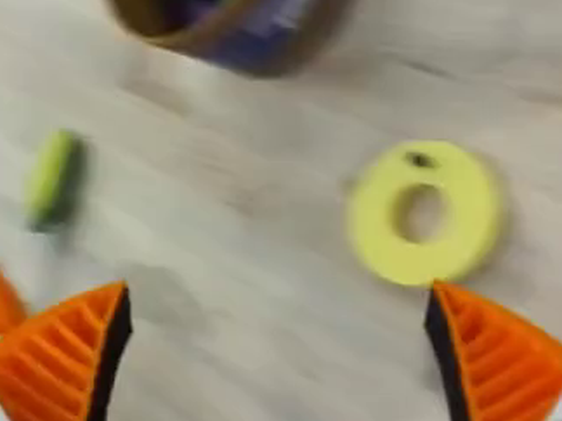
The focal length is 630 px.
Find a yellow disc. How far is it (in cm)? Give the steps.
Pixel: (424, 163)
Edge pixels: (349, 213), (502, 213)
Apparent size = 502 − 349 = 153 px
True size ≈ 9.2 cm
Depth = focal length × true size ÷ apparent size = 630 × 9.2 ÷ 153 = 37.9 cm
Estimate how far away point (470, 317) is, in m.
0.162
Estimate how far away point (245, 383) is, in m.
0.463
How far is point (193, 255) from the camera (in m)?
0.493
